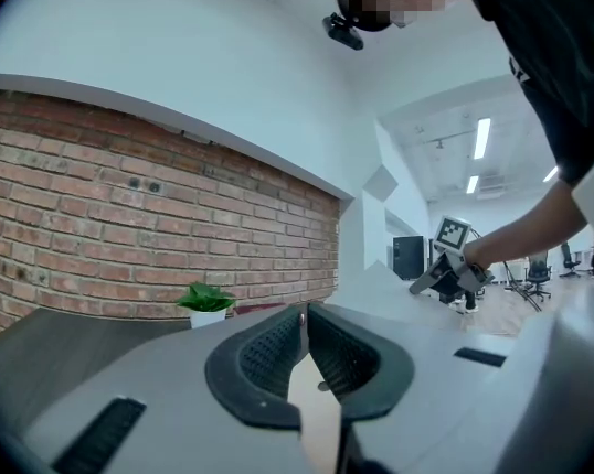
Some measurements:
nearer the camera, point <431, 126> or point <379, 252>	Point <379, 252>
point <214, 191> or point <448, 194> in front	Point <214, 191>
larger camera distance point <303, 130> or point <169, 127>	Point <303, 130>
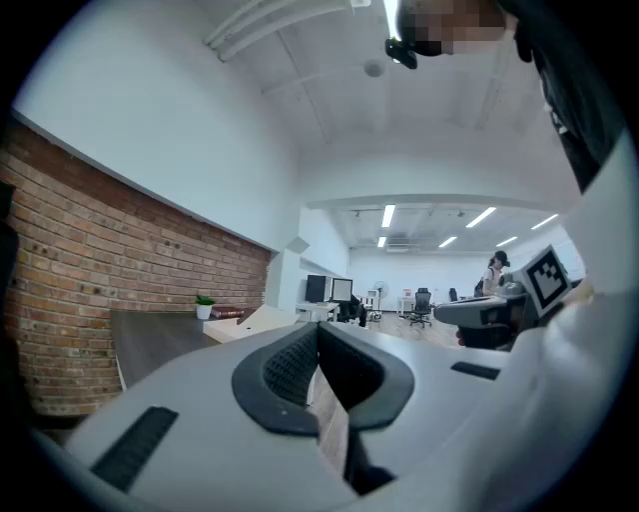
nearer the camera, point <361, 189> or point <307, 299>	Point <361, 189>
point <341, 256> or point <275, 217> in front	Point <275, 217>
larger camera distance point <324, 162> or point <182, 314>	Point <324, 162>
